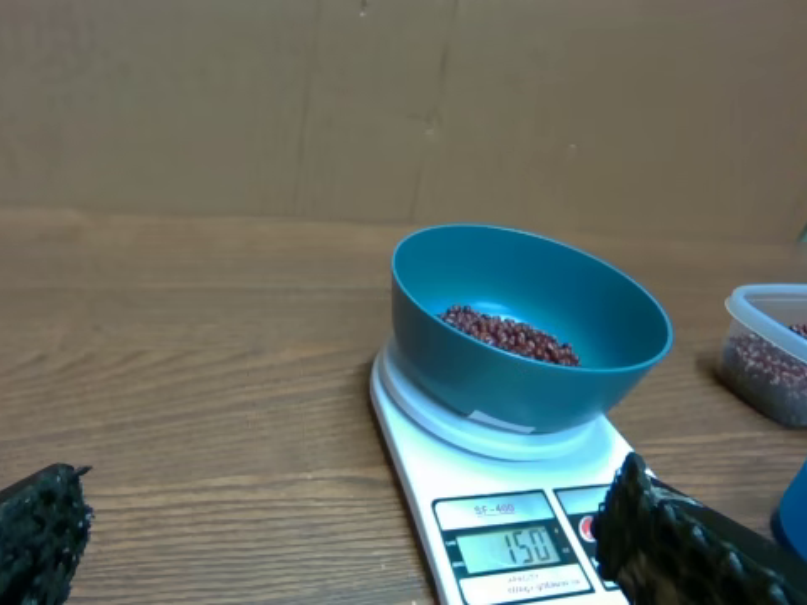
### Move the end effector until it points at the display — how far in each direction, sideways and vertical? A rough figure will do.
8 cm right and 16 cm down, then it's aligned.

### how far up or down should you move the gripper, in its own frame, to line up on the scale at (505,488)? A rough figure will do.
The up/down offset of the scale at (505,488) from the tool axis, in the gripper's own frame, is 15 cm down.

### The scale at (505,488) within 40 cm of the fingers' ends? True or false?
true

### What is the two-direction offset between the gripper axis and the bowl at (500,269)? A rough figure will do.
Aligning the claw with the bowl at (500,269) in the gripper's own frame takes 11 cm right and 8 cm down.

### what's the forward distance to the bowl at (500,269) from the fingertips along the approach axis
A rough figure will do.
About 31 cm.

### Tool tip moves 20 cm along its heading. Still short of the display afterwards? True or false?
false

